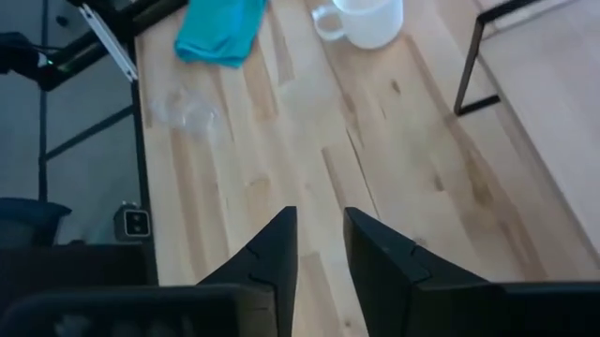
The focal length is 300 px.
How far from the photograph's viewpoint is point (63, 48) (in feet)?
2.33

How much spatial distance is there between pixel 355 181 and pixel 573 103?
0.24m

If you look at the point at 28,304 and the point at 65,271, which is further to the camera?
the point at 65,271

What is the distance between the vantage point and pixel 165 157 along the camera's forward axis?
0.55 m

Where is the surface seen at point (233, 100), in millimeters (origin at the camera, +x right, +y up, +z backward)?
(-110, 114, -519)

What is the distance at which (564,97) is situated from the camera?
21.9 centimetres

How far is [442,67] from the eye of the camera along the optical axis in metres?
0.41

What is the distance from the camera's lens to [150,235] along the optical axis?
503mm

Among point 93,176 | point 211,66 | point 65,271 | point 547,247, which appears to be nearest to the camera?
point 547,247

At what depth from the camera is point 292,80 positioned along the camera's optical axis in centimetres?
48.6

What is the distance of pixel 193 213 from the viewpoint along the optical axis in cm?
49.5

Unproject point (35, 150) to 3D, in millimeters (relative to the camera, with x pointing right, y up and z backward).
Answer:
(-1834, 120, -2097)

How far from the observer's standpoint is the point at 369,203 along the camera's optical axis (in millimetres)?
398

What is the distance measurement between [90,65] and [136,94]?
0.20 m

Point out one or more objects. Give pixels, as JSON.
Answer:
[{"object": "clear cup", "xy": [187, 111]}]

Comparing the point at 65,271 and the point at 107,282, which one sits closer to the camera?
the point at 65,271

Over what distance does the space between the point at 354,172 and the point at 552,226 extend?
0.22 m

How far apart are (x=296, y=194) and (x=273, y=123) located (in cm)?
12.2
